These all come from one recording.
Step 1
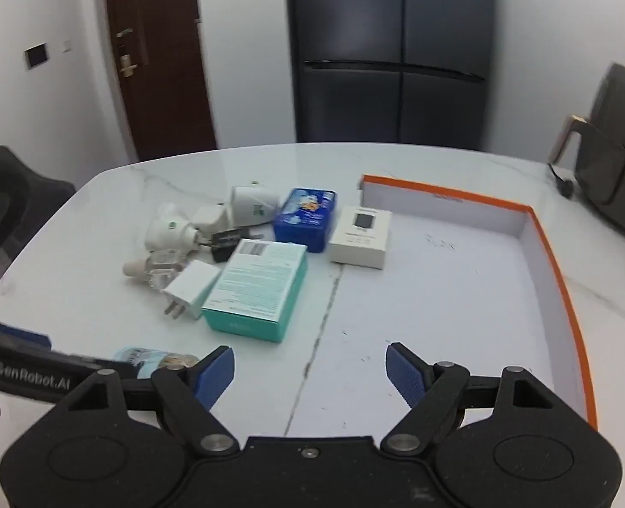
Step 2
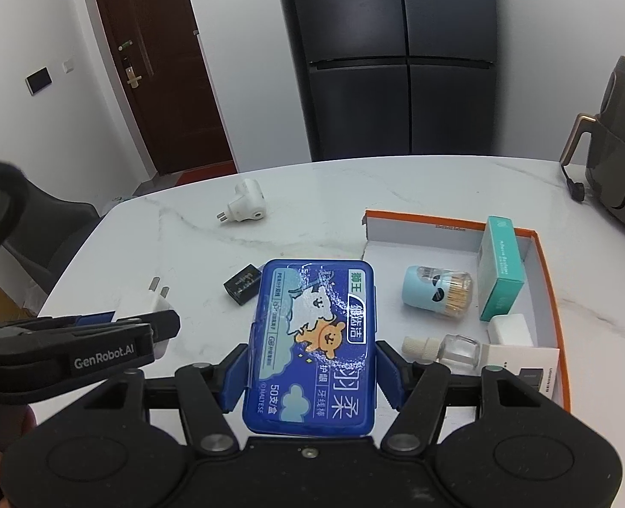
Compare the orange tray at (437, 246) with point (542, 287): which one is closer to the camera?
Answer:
point (542, 287)
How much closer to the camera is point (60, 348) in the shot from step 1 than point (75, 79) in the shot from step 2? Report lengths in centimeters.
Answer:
120.8 cm
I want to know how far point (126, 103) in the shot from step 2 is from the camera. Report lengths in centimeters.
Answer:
197.2 cm
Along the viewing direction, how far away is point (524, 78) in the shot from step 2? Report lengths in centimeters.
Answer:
92.2 cm
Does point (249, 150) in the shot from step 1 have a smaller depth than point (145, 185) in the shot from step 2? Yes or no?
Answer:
yes
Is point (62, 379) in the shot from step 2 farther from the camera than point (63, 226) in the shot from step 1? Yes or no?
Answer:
no
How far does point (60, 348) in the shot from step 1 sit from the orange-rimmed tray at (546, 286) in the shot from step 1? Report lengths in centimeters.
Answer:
52.8 cm
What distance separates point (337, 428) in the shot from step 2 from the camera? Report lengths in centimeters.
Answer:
10.7 cm
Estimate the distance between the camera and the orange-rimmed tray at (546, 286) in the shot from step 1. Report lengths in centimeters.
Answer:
26.9 cm
